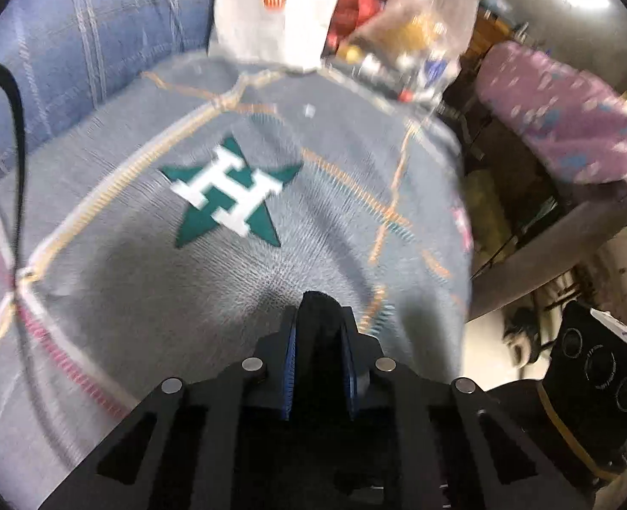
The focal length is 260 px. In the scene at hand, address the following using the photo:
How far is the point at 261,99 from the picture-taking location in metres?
0.261

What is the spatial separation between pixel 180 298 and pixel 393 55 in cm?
48.4

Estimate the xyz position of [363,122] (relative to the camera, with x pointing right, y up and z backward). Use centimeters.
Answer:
(6.7, 17.8, -31.7)

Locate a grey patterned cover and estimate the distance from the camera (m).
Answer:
(217, 299), 0.151 m

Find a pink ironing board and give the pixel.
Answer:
(576,114)

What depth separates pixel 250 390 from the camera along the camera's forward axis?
7.1 cm

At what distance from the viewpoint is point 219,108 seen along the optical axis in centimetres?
23.6

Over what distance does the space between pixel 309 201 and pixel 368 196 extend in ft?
0.214

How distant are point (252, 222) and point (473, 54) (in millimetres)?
1098

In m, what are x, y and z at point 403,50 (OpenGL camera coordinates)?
(0.156, 0.355, -0.334)

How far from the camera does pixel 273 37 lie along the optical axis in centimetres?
27.9

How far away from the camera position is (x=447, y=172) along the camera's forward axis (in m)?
0.356

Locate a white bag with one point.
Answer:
[277, 16]

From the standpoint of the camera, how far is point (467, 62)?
681mm

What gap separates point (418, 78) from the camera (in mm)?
359

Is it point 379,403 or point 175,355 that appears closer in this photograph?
point 379,403

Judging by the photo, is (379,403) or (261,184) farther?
(261,184)

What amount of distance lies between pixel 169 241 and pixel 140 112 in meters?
0.179

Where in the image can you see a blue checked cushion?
[84,50]

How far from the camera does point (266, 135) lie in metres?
0.232
